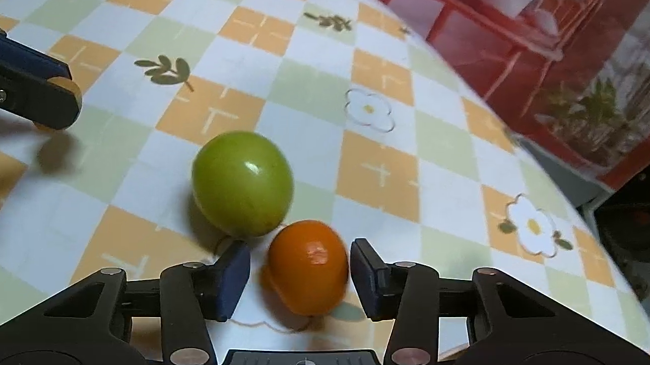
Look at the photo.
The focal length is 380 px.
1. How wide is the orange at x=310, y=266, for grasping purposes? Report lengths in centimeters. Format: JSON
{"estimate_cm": 3.8}
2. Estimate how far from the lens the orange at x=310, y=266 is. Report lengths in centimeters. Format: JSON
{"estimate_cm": 14.3}
